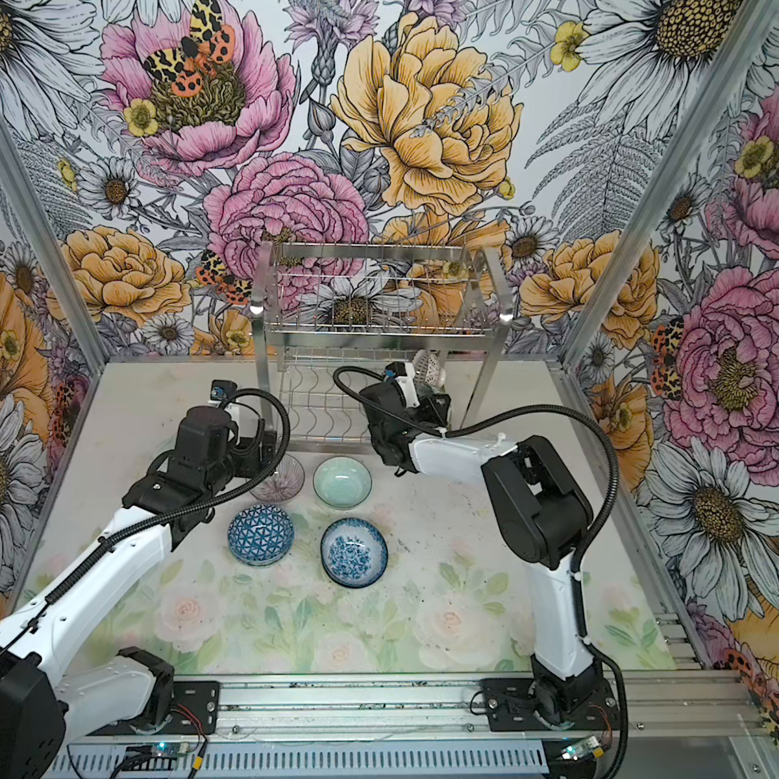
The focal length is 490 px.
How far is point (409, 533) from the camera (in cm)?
94.0
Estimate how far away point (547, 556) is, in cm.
56.8
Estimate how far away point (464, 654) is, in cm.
81.0
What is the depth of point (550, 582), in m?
0.59
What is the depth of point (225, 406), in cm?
68.8
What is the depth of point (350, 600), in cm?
86.2
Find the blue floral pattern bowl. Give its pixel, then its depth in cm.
(354, 554), 88.0 cm
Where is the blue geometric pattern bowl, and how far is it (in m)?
(260, 535), 0.907 m
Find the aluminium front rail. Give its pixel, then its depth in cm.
(259, 707), 76.6 cm
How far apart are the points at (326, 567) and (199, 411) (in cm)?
38.0
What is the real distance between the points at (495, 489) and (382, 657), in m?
0.40
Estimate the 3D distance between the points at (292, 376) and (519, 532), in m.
0.70
